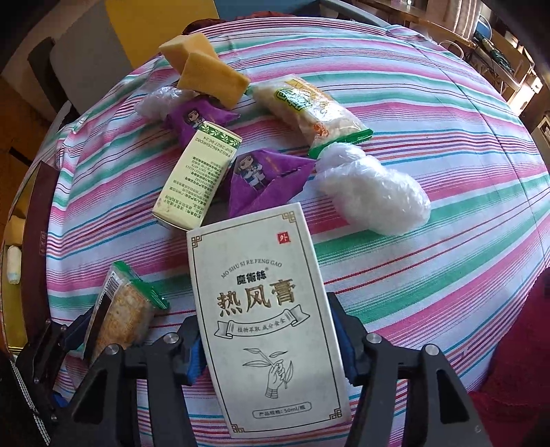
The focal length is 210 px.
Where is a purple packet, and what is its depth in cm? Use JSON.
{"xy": [266, 177], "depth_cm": 10.5}
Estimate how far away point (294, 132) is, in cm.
15.6
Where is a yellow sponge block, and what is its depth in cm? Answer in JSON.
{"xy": [207, 75], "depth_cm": 12.7}
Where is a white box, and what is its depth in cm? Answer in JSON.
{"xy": [268, 334], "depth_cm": 7.2}
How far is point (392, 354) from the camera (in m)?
0.061
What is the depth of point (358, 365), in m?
0.062
